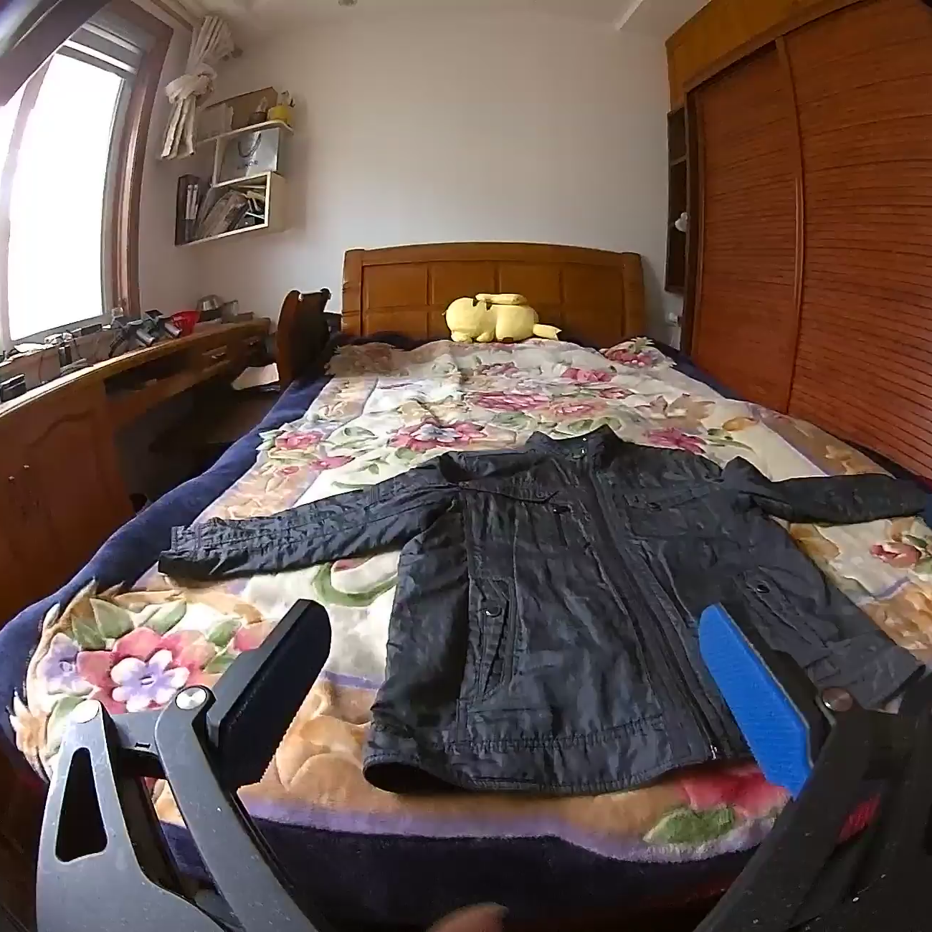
Query: Estimate depth: the wooden headboard.
Result: ~6.4 feet
Query: Need the yellow plush toy's length.
Result: ~1.2 feet
Query: Judging from the image, how far is the wooden headboard at x=590, y=292 from the yellow plush toy at x=482, y=318?
Result: ~2.0 feet
